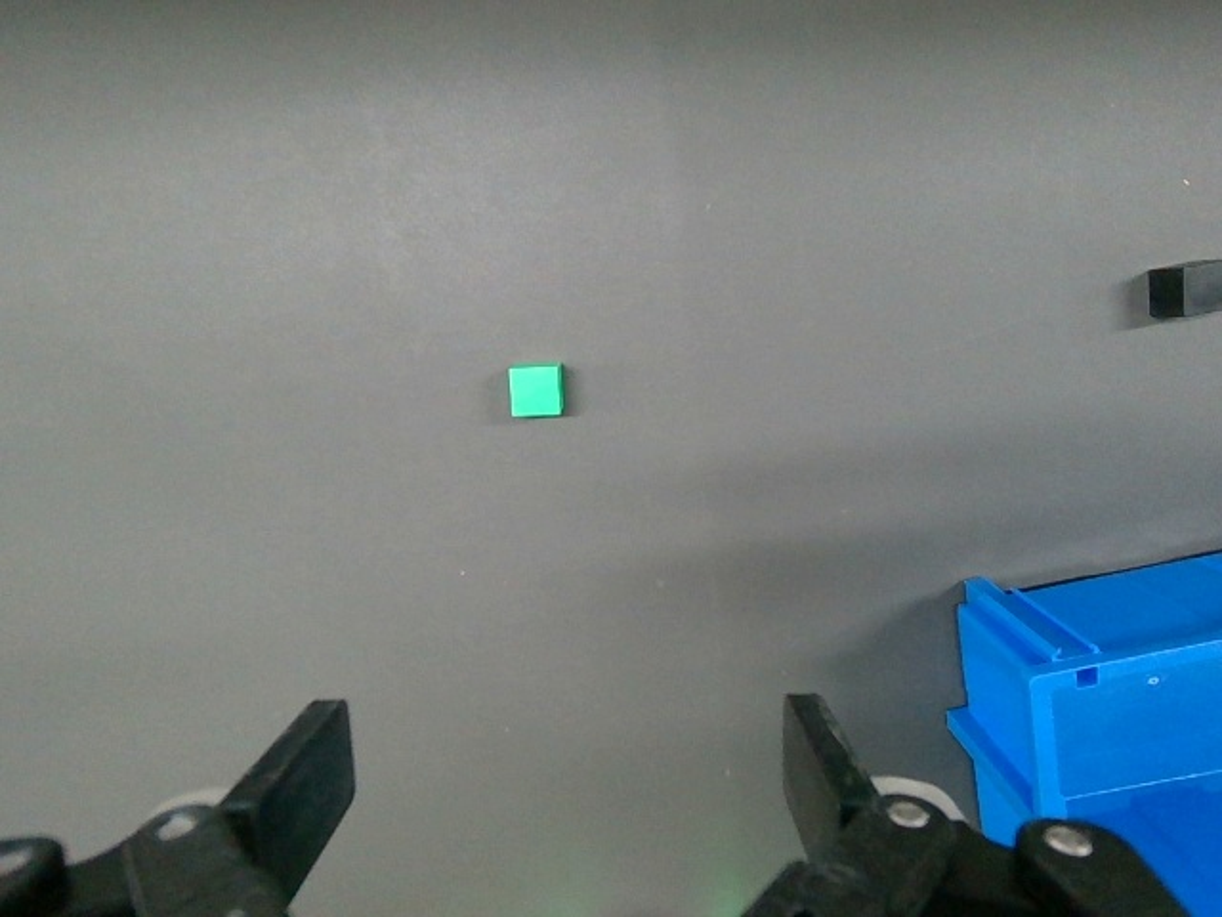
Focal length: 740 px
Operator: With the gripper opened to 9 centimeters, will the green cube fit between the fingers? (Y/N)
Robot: Y
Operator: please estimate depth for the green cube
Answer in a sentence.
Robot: The scene depth at the green cube is 53.4 centimeters.
